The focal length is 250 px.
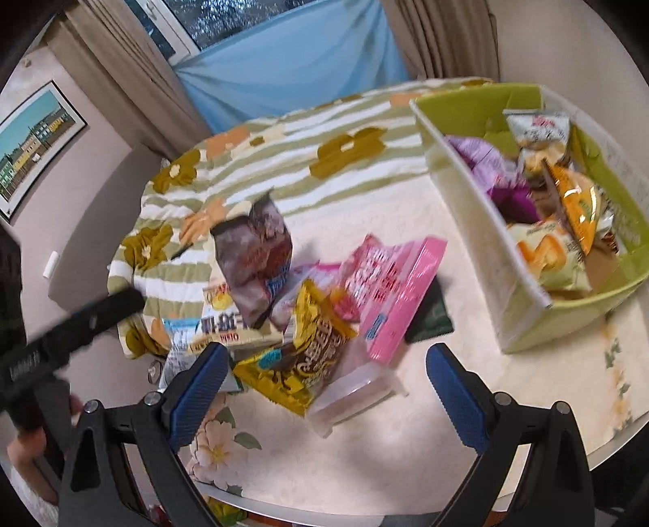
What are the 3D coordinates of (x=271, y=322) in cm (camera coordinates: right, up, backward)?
(-5.4, -4.7, -24.5)

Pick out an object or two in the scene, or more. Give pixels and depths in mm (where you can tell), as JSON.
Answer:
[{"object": "yellow bag", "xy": [308, 357], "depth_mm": 201}, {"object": "green box", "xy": [487, 239]}, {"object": "dark green packet", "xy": [430, 316], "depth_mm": 227}, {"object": "pink bag", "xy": [394, 284], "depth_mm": 208}, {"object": "clear plastic case", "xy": [357, 389]}, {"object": "brown bag", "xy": [254, 264], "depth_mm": 233}]

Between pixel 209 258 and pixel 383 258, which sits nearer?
pixel 383 258

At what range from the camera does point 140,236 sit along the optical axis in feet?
2.732

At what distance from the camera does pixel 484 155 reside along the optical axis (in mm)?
213

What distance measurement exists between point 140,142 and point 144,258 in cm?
96.7

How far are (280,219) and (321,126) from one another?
793mm

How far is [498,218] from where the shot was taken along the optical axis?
0.138 meters

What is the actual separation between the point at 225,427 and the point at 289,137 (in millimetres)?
984

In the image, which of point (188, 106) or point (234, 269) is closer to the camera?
point (234, 269)

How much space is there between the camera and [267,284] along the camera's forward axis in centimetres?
24.7

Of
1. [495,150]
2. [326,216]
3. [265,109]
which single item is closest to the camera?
[495,150]

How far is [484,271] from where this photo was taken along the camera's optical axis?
0.652ft

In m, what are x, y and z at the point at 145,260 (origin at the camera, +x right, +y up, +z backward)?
(-0.712, 0.059, -0.798)

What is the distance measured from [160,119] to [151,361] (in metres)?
1.348

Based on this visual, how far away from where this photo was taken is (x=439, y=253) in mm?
199

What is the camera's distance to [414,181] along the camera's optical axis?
1.027ft

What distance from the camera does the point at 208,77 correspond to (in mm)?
988
